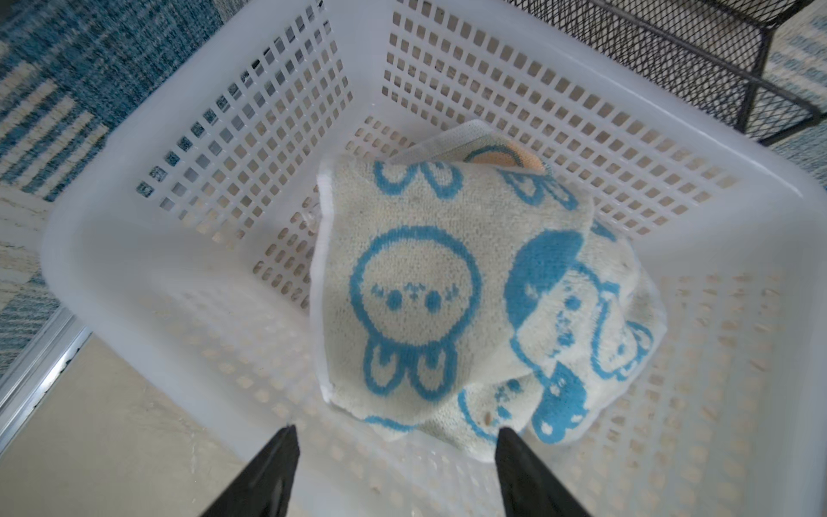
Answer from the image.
Operator: If this photo were printed mirror-reversed across a two-page spread, which page would the white basket at (x=134, y=277) be on, right or left?
[a] left
[b] right
Robot: [b] right
Operator: Hit the white basket at (x=134, y=277) from its right side, as seen in the image: would it move toward the picture's middle?
[a] yes
[b] no
Robot: [b] no
